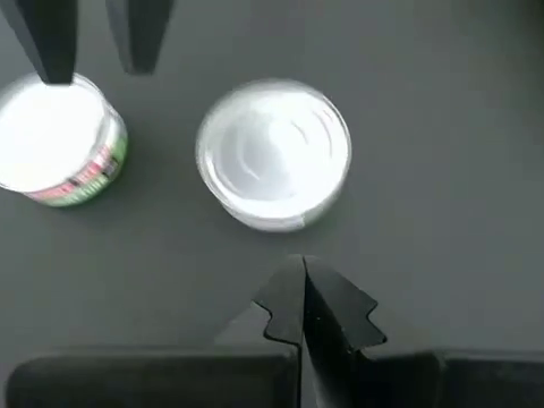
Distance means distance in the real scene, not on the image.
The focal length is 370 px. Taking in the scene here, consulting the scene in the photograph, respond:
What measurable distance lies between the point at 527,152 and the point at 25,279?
32.9cm

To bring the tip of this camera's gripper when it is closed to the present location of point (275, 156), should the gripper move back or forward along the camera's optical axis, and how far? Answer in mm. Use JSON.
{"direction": "forward", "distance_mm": 73}

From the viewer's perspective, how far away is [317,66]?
0.265 metres

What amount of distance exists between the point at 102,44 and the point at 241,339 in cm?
30.7

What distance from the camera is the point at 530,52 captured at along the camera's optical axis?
0.251 metres

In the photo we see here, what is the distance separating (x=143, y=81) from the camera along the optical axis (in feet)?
0.908

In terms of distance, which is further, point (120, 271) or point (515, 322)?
point (120, 271)

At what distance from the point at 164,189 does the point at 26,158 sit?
8.6 centimetres

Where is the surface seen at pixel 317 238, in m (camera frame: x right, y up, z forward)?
(0.028, -0.021, 0.223)

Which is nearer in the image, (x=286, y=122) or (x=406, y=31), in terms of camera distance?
(x=286, y=122)

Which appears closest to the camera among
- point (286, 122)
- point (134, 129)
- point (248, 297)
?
point (286, 122)

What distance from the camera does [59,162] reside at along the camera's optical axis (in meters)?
0.223

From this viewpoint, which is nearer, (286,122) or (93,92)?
(286,122)

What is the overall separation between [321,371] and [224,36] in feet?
0.872

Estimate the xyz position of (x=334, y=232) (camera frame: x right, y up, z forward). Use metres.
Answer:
(0.038, -0.018, 0.223)

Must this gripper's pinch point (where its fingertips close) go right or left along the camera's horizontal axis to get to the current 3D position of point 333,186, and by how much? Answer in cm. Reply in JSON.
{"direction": "right", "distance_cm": 2.3}

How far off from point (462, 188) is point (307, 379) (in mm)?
145

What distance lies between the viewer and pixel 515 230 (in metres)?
0.213

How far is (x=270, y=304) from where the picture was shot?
0.072 meters

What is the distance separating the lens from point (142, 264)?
0.229m

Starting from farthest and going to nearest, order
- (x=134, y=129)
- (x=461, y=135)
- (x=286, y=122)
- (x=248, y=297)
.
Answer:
(x=134, y=129), (x=461, y=135), (x=248, y=297), (x=286, y=122)

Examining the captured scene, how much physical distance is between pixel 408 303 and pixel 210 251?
0.120 metres

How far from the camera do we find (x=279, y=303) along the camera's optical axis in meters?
0.073

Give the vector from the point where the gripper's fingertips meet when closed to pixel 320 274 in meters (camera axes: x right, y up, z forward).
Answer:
(0.002, 0.002, -0.020)

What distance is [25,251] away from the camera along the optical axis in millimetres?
240

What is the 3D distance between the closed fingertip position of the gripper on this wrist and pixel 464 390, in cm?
7.6

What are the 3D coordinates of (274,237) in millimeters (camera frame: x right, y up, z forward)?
(2, -21, 226)
